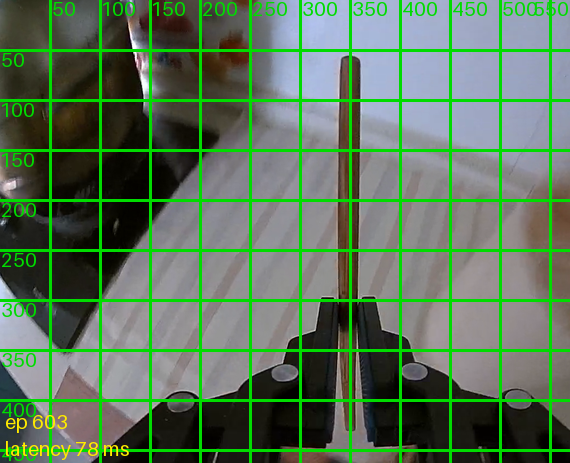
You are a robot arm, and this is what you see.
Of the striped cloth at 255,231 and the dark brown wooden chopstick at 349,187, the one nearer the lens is the dark brown wooden chopstick.
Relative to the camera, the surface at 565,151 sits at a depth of 11.7 inches.
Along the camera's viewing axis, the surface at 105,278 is 14.5 inches out.
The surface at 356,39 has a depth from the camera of 13.4 inches.
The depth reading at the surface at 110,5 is 11.5 inches.
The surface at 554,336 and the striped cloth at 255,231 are 13.0 inches apart.
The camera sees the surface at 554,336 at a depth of 5.5 inches.
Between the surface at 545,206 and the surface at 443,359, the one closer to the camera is the surface at 545,206.
